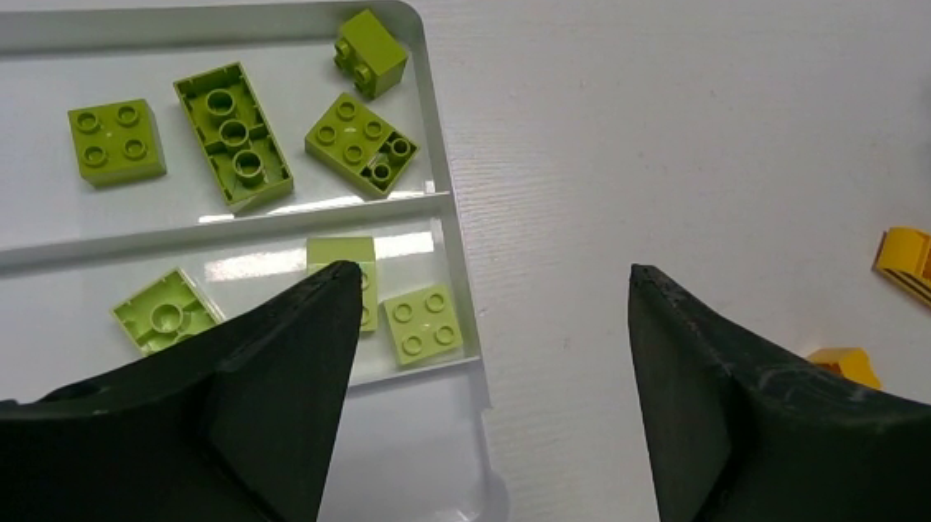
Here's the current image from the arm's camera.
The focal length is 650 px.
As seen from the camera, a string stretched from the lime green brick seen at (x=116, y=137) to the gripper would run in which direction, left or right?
Right.

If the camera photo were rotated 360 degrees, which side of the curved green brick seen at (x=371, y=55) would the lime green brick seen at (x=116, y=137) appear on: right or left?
Left.

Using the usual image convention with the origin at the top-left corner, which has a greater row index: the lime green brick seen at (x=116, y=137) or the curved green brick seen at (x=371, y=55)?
The lime green brick.

